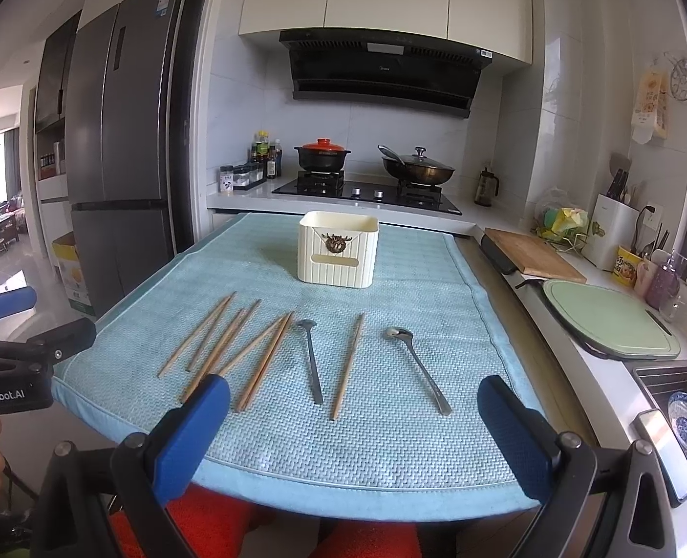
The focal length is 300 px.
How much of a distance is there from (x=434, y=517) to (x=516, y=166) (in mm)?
1309

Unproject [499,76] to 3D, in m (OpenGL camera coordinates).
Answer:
(0.811, 1.081, -1.159)

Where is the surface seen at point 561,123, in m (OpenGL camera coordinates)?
(0.844, 0.618, -0.828)

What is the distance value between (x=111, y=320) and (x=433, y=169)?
116.1cm

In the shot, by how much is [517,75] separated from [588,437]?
144.7 cm

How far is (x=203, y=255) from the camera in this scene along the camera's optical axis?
0.73 metres

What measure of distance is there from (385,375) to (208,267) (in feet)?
1.60

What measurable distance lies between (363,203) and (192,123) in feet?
2.33

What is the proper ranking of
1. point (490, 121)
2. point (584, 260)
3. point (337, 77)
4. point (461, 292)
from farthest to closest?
point (490, 121) → point (337, 77) → point (584, 260) → point (461, 292)

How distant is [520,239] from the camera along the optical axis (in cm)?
80.9

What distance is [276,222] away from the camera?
0.99 meters

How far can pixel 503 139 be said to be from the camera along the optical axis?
1.23 metres

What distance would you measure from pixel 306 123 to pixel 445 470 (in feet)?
5.20

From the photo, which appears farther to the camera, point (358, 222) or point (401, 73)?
point (401, 73)

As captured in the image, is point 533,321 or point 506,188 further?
point 506,188

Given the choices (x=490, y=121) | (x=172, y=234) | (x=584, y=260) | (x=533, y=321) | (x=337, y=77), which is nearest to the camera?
(x=533, y=321)

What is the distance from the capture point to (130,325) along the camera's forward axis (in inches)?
17.41

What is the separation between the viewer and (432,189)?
1206mm

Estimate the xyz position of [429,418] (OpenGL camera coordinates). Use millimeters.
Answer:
(109, -178, -343)

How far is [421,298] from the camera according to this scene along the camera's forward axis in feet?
2.01

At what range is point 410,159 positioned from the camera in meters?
1.14

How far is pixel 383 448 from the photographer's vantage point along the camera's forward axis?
0.980ft

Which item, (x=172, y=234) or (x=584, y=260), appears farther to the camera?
(x=172, y=234)
